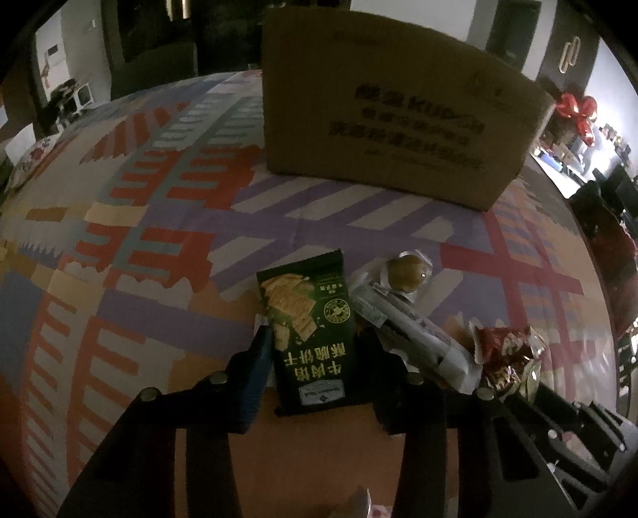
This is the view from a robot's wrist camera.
Input: Give the depth of the long white packet seen at (419, 339) relative to the camera. (Unit: m) Number only.
Output: 0.128
Input: Which of these two is further from the camera: the wrapped brown egg seen at (407, 271), the patterned tablecloth seen at (160, 207)?
Output: patterned tablecloth
Input: How far are the wrapped brown egg seen at (407, 271) and the patterned tablecloth seen at (160, 207) from each other (m)? Number only.
Output: 0.212
Input: Could you figure out which of the dark green cracker packet seen at (309, 319) and the tall cardboard box seen at (399, 120) is farther away?
Output: tall cardboard box
Input: please estimate depth for point (286, 61)
(Unit: m) Number only.
Output: 0.116
Input: Relative to the camera, is point (185, 150) farther off than point (156, 360)? Write 1 for yes and 0 for no.
Output: 1
Input: How much more remote from the camera is point (170, 111) than point (499, 381) (m)? Number only.
Output: 0.192
